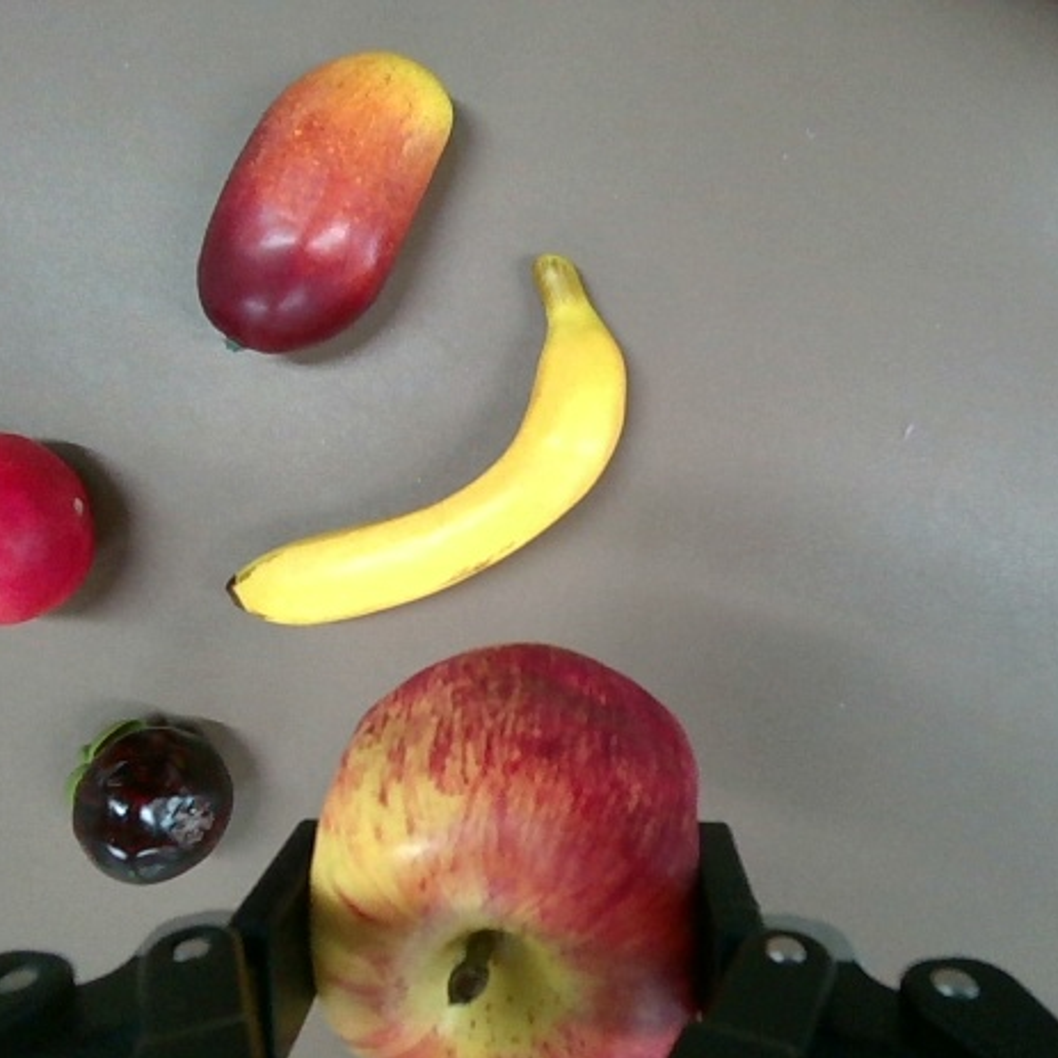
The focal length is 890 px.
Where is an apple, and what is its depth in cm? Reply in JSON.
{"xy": [506, 858], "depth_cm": 12.5}
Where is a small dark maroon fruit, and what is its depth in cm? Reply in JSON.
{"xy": [151, 782], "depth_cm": 34.3}
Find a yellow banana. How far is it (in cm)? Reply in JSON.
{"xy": [364, 570], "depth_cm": 34.2}
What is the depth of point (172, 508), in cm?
37.3
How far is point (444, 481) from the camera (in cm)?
37.5
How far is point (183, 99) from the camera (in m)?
0.35
